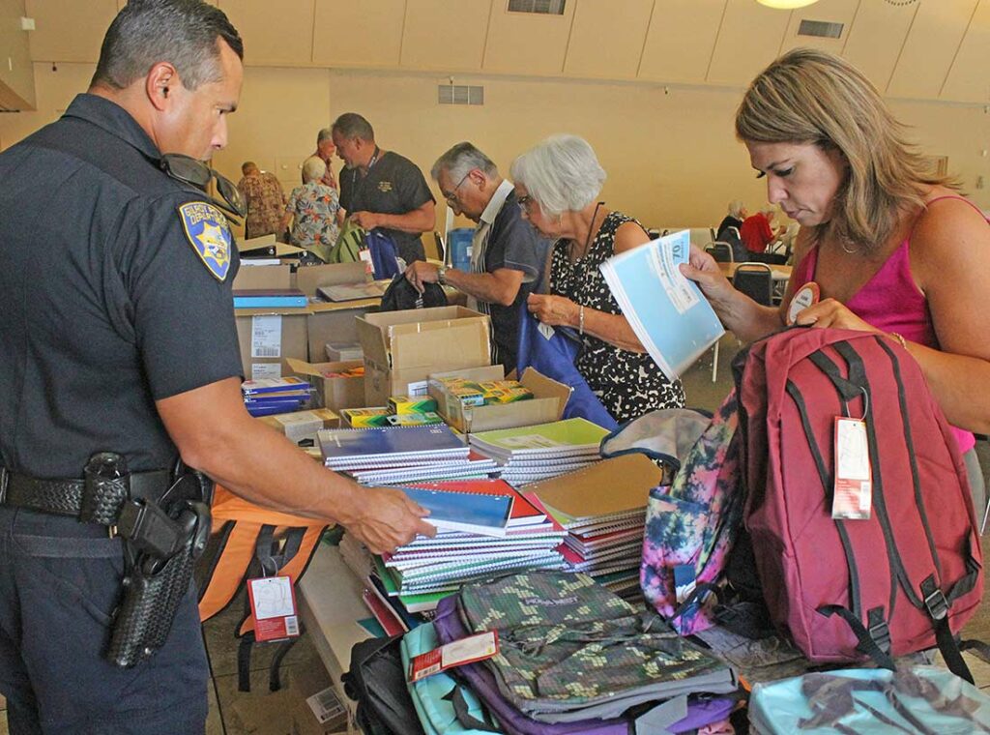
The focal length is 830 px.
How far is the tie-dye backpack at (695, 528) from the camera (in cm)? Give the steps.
Edge pixels: (733, 391), (680, 633)
Physical size ≈ 35.4 cm
Size in pixels = √((733 − 680)² + (633 − 391)²) = 248 px
Depth = focal length × physical size / size in pixels = 830 × 35.4 / 248 = 118.5 cm
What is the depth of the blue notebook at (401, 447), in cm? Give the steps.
Edge pixels: (319, 451), (466, 443)
Physical size ≈ 28.1 cm
Size in pixels = √((466 − 319)² + (451 − 443)²) = 147 px
Depth = focal length × physical size / size in pixels = 830 × 28.1 / 147 = 158.7 cm
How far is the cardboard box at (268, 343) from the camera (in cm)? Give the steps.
Edge pixels: (239, 343), (308, 343)
Physical size ≈ 26.1 cm
Size in pixels = 308 − 239 = 69 px
Depth = focal length × physical size / size in pixels = 830 × 26.1 / 69 = 314.0 cm
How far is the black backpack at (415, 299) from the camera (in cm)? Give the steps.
Edge pixels: (380, 306), (448, 299)
Physical size ≈ 25.3 cm
Size in pixels = √((448 − 380)² + (306 − 299)²) = 68 px
Depth = focal length × physical size / size in pixels = 830 × 25.3 / 68 = 308.8 cm
